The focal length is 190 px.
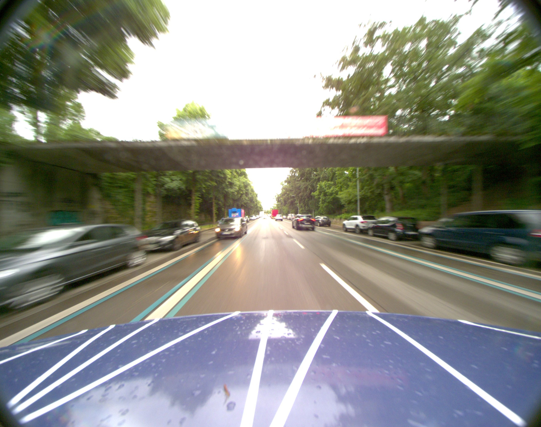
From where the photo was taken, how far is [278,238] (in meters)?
13.3

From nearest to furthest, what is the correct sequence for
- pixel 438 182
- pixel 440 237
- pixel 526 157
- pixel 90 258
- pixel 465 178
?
pixel 90 258 < pixel 440 237 < pixel 526 157 < pixel 465 178 < pixel 438 182

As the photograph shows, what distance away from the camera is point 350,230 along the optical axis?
55.3 feet

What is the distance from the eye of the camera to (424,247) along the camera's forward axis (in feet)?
29.7

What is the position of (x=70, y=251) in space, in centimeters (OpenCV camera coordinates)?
(-429, 77, 406)

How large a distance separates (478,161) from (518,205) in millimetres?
3148

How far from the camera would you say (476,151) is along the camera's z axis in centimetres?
1023

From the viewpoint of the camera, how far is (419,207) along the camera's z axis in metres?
17.7

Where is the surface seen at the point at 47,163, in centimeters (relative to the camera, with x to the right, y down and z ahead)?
(-1197, -280, 1012)

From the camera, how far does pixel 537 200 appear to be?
32.7 ft

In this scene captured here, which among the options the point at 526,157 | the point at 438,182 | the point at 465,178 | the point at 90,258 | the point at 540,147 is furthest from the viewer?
the point at 438,182

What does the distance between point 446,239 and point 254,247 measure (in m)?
8.40

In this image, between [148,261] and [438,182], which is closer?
[148,261]

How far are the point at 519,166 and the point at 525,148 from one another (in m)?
7.24

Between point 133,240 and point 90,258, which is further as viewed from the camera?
point 133,240

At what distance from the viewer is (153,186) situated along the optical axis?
2164cm

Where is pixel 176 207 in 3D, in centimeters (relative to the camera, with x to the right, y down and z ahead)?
(-1353, -117, 2714)

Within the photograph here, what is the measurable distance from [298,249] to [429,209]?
14.9 m

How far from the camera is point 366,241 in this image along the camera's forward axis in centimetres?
1217

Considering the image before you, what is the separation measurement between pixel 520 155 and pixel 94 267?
20.1 meters

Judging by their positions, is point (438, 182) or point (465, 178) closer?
point (465, 178)

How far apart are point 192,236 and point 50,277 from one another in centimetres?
687

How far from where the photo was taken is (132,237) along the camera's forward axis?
6.07 metres
